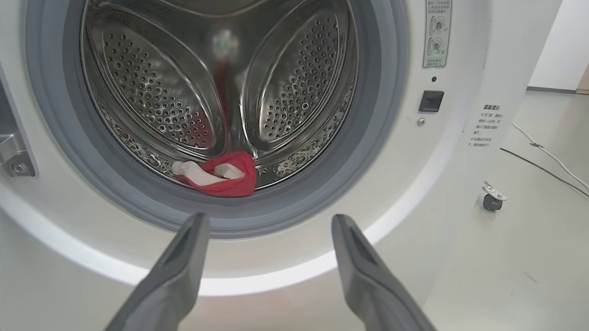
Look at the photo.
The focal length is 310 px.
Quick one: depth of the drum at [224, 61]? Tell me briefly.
It's roughly 576 mm from the lens.
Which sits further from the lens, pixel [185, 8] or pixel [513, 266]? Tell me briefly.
Pixel [513, 266] lies farther out.
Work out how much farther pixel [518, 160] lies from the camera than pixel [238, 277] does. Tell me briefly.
It's 1094 mm farther away.
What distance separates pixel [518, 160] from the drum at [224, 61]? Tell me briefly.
About 1466 mm, straight-line.
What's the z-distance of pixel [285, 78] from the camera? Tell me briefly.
The depth is 613 mm.
